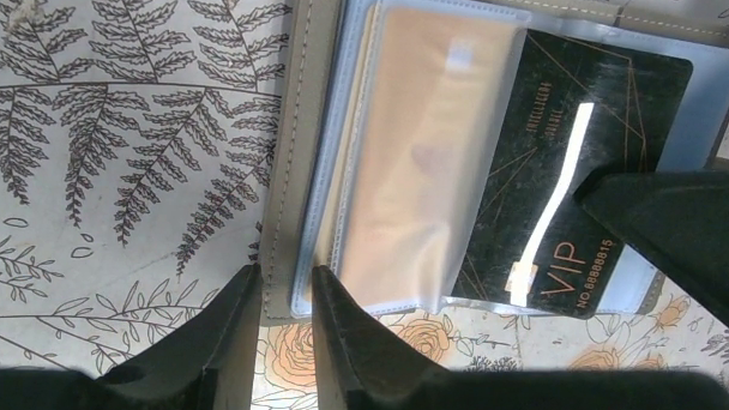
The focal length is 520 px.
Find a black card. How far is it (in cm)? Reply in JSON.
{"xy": [576, 72], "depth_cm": 15.0}
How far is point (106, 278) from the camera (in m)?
0.14
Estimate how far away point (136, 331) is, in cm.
14.4
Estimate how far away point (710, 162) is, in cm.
17.1
